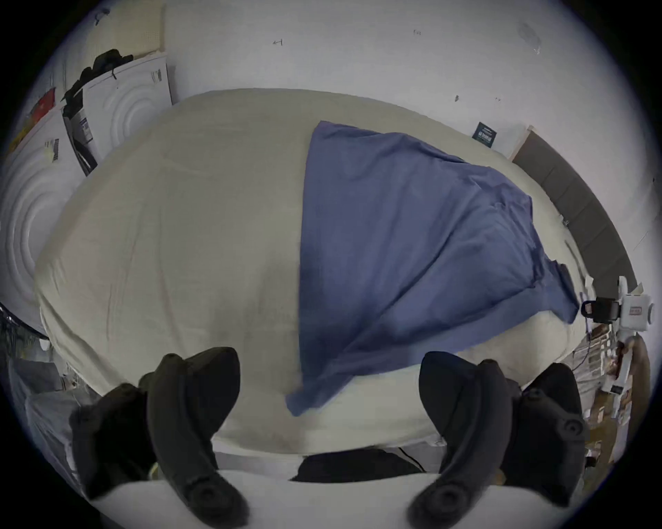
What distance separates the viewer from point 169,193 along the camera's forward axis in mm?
212

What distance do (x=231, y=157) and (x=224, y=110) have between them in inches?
13.98

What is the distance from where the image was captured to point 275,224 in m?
0.209

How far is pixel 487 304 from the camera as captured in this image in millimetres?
196

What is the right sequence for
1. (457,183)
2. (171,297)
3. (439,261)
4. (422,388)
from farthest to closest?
(457,183) > (439,261) > (171,297) > (422,388)

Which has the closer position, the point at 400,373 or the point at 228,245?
the point at 400,373

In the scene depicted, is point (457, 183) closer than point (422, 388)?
No

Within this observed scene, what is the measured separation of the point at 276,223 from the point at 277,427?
198mm

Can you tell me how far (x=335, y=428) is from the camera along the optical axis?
12.0cm

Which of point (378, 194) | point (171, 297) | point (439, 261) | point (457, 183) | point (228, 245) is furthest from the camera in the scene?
point (457, 183)

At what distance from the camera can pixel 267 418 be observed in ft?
0.381

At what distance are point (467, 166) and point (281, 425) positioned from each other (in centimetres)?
56.9

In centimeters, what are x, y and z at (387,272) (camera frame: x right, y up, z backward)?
(5.8, -0.8, -20.0)

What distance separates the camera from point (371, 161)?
0.306m

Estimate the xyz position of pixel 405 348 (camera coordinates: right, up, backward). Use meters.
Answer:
(0.065, -0.072, -0.153)

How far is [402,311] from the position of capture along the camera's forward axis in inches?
6.91

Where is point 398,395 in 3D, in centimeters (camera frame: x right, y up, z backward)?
(5.8, -11.4, -14.0)

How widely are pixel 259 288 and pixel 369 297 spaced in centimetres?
10.3

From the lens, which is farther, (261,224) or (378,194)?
(378,194)

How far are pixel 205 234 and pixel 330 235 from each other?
142 millimetres

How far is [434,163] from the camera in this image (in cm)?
34.5

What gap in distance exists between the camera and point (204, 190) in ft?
0.727

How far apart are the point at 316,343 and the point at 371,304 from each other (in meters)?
0.063
